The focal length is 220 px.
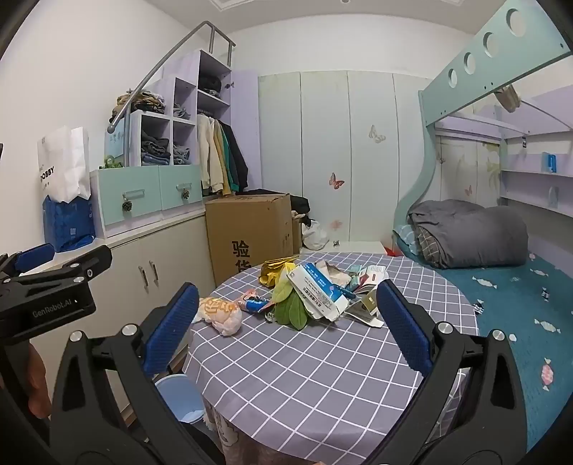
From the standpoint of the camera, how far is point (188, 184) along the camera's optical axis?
121.9cm

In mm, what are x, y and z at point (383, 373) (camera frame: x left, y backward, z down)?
(-126, -218, 202)

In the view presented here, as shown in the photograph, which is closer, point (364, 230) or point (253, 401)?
point (253, 401)

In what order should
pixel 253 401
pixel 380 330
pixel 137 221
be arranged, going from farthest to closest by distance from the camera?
1. pixel 137 221
2. pixel 380 330
3. pixel 253 401

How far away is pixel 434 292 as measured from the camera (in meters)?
0.387

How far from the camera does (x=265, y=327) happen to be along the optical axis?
0.346 meters

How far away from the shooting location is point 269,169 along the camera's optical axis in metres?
1.813

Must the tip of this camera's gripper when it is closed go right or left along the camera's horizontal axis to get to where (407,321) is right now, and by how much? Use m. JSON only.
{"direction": "right", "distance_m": 0.048}

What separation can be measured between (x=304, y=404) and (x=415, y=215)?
156.6 centimetres

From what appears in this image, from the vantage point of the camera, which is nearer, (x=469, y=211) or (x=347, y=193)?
(x=469, y=211)

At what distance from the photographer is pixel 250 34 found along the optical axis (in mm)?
1581

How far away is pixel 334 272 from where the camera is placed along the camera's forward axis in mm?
483

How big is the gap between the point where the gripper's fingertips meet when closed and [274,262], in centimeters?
37.0

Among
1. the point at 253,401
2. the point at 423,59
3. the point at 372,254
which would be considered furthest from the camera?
the point at 423,59

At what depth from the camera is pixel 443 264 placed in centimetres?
98.8

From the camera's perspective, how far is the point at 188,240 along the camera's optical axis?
1113mm

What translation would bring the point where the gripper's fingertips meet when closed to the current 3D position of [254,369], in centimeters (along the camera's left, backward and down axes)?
(4.6, -11.9, 16.7)

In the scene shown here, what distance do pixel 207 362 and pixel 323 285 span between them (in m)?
0.244

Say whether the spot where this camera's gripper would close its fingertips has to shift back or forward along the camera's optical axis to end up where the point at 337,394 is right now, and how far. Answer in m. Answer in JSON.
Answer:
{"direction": "forward", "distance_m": 0.069}

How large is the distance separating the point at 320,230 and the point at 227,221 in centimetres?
76.4

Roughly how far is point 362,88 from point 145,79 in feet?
5.124

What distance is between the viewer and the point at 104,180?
2.220 feet

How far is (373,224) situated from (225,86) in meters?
1.752

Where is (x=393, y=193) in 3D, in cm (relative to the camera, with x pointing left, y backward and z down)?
(-84.7, -162.2, -21.5)

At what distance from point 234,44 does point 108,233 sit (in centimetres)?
196.6

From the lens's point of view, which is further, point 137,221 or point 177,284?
point 177,284

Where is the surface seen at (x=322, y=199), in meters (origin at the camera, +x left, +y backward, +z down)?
(-0.285, -1.773, -0.168)
